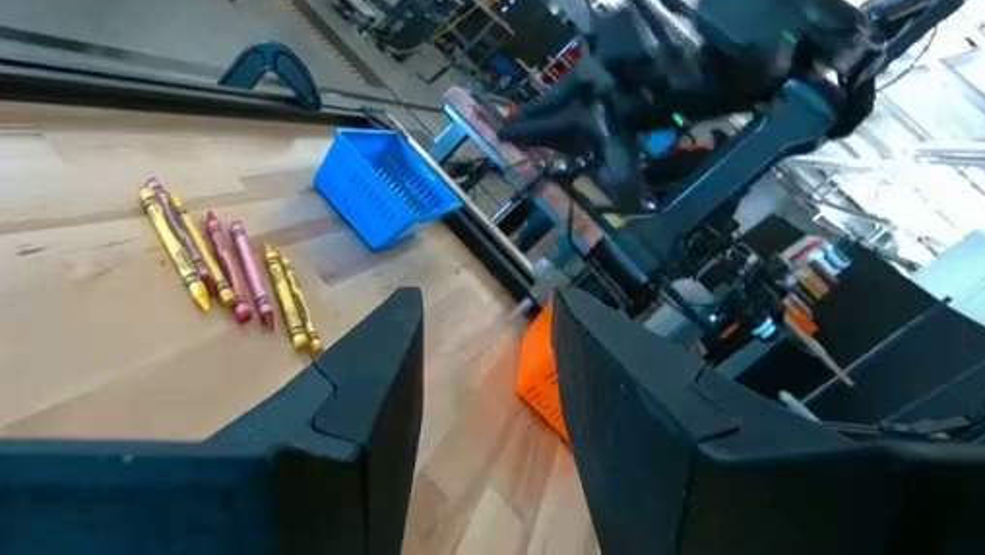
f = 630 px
**Suppose a robot must pull the red crayon at 225,257, not push it, so it ends up further off-centre in the image. Which side of the red crayon at 225,257 should the gripper hold, left or right?
A) left B) right**
A

**Which of the gripper's sides, right or left, faces the yellow crayon at 152,204 from the wrist camera's view?
A) left B) right**
A

**If the image were rotated a full 360 degrees, which side would the red crayon at 225,257 be on, left or right?
A) left B) right**
A

